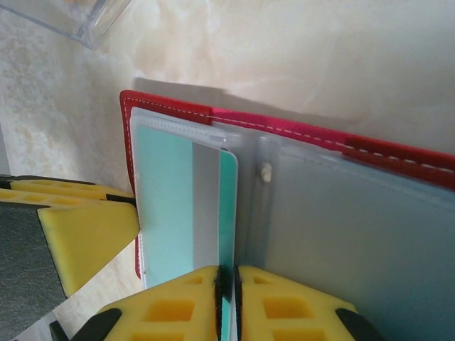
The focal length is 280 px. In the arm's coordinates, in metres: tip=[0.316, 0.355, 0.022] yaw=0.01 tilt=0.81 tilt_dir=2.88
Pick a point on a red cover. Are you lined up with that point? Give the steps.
Red cover: pixel (434, 167)
Where the gripper would land if lowered vertically: (229, 279)
Gap right in the image ~ 0.048 m
Gap up in the image ~ 0.046 m
Image right, in the arm's axes = (cos(yaw), sin(yaw)) = (cos(0.01), sin(0.01)) = (1.000, 0.010)
Image up, in the arm's axes = (-sin(yaw), cos(yaw)) = (-0.010, 1.000)
Move = gap right * image right + gap up * image up = 0.048 * (1.000, 0.010) + 0.046 * (-0.010, 1.000) = (0.048, 0.046) m
Goal = tip + move = (0.316, 0.355) + (0.048, 0.046) = (0.364, 0.401) m
Length of the move = sqrt(0.048**2 + 0.046**2) = 0.066 m
Lined up (within 0.02 m)? 0.066 >= 0.02, so no
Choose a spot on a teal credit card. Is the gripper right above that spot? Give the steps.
Teal credit card: pixel (185, 177)
Where the gripper would land if lowered vertically: (229, 279)
Gap right in the image ~ -0.019 m
Gap up in the image ~ 0.032 m
Image right, in the arm's axes = (cos(yaw), sin(yaw)) = (cos(0.01), sin(0.01)) = (1.000, 0.010)
Image up, in the arm's axes = (-sin(yaw), cos(yaw)) = (-0.010, 1.000)
Move = gap right * image right + gap up * image up = -0.019 * (1.000, 0.010) + 0.032 * (-0.010, 1.000) = (-0.019, 0.032) m
Goal = tip + move = (0.316, 0.355) + (-0.019, 0.032) = (0.297, 0.387) m
Length of the move = sqrt((-0.019)**2 + 0.032**2) = 0.037 m
Lined up (within 0.02 m)? 0.037 >= 0.02, so no
